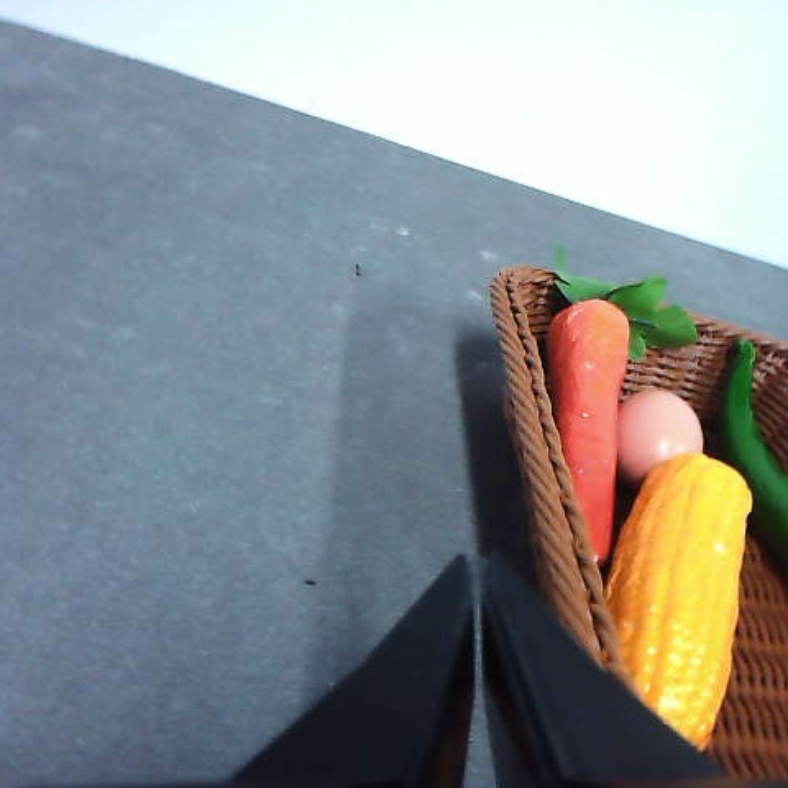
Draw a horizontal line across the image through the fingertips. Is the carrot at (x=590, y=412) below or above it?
above
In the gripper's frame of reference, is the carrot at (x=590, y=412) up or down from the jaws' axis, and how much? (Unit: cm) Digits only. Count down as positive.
5.2
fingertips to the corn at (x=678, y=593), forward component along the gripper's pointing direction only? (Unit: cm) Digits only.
9.9
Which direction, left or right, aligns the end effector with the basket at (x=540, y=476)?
right
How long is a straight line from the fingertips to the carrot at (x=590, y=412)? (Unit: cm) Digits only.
21.3
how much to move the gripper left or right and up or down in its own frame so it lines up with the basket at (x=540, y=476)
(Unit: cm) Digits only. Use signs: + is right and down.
[2.0, 4.4]
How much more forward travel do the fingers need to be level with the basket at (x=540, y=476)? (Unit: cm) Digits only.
12.2
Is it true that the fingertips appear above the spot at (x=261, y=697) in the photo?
yes
